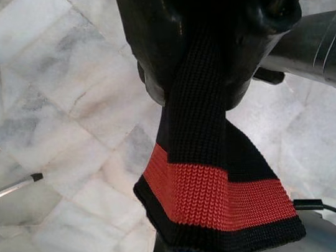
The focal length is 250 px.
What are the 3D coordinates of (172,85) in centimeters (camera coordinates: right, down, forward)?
(0.1, -1.0, 6.3)

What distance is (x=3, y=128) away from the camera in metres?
0.732

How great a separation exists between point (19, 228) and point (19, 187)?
0.494 feet

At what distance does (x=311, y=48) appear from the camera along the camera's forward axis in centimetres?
29.4

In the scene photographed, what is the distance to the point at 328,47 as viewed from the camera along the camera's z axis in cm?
27.7

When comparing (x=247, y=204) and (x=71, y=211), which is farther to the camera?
(x=71, y=211)

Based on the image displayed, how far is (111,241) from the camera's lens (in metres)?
0.853

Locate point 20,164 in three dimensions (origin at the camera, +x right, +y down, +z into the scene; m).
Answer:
(-0.442, 0.118, 0.763)

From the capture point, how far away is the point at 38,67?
0.699 m

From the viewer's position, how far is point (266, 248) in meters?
0.070

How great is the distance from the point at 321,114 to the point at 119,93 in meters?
0.803

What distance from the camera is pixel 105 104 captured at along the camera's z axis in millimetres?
740

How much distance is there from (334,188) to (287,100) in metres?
0.381

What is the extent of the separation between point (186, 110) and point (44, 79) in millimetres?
749

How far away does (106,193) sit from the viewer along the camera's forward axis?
2.658 ft

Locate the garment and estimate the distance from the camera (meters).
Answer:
[211,187], 0.057 meters

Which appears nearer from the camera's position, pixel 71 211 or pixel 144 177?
pixel 144 177

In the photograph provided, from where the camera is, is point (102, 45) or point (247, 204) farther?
point (102, 45)
